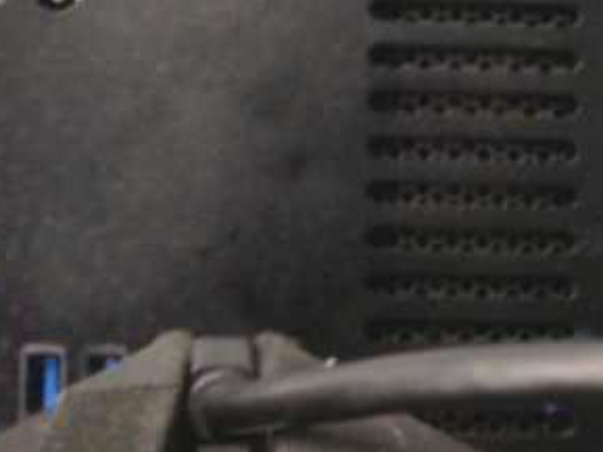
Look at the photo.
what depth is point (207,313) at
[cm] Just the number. 18.2
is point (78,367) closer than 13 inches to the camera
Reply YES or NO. YES
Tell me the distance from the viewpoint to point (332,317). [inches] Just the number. 7.2
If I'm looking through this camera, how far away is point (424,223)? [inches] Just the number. 7.4
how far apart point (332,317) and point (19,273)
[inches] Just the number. 1.7
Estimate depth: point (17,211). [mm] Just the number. 180
